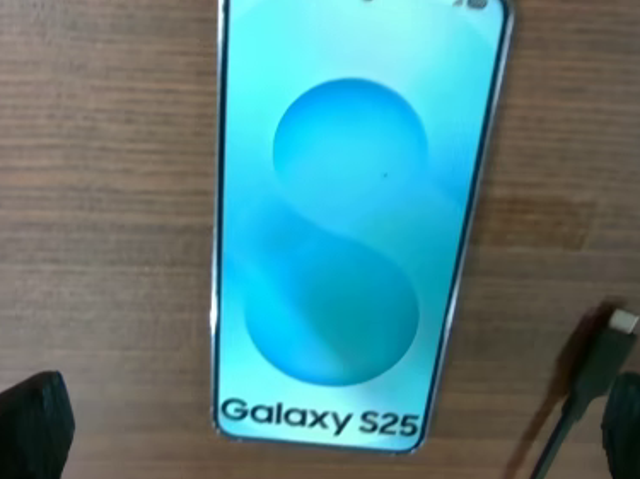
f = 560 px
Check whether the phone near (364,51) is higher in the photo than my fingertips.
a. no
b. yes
b
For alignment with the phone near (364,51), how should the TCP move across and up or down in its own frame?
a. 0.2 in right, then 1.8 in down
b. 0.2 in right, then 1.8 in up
b
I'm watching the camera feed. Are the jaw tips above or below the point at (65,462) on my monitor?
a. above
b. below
a
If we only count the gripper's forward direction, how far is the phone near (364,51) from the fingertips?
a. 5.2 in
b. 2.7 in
b
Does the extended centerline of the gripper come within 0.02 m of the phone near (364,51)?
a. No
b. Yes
a
